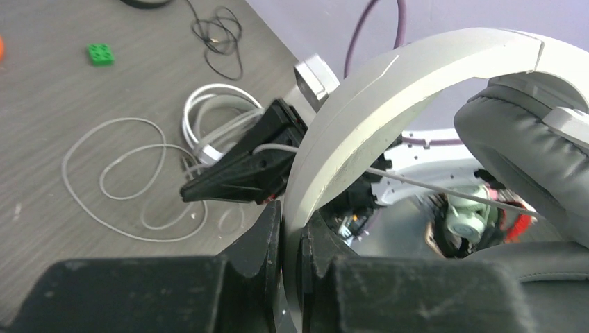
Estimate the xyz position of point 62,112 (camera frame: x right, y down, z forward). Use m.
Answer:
(-0.375, -0.090, 0.479)

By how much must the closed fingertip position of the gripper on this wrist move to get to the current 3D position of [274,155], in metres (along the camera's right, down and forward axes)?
(-0.016, -0.030, 0.132)

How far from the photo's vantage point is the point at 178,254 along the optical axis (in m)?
0.51

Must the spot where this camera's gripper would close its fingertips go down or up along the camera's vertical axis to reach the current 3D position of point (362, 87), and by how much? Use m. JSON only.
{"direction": "up", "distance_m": 0.046}

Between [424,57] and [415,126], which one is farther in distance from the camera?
[415,126]

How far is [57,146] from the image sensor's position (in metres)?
0.46

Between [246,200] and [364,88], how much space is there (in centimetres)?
24.1

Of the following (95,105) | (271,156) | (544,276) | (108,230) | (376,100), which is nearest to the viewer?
(376,100)

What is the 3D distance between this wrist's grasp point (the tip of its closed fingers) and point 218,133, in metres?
0.41

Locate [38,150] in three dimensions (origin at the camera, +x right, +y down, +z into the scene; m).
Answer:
(-0.386, -0.028, 0.447)

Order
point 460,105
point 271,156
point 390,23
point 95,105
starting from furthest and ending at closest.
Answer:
point 460,105 → point 390,23 → point 95,105 → point 271,156

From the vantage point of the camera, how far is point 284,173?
29.7 cm

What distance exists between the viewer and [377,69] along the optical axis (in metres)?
0.10

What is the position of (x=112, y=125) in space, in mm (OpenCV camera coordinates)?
(-314, -74, 516)

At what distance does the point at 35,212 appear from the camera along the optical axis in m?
0.42

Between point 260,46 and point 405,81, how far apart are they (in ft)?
2.45

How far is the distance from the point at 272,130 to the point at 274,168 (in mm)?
35

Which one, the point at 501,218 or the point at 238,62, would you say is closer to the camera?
the point at 238,62

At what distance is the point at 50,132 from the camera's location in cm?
46.2

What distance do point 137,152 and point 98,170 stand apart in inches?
2.65

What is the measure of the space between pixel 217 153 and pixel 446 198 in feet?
2.18

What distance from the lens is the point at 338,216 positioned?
70.7 centimetres

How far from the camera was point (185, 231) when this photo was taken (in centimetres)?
53.0

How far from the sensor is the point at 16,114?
44.6 cm

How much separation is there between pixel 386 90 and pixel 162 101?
0.57 meters

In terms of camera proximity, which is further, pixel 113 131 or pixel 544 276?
pixel 113 131

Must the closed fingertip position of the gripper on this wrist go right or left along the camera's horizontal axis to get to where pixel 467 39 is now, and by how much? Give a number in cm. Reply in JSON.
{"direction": "right", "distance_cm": 5.7}
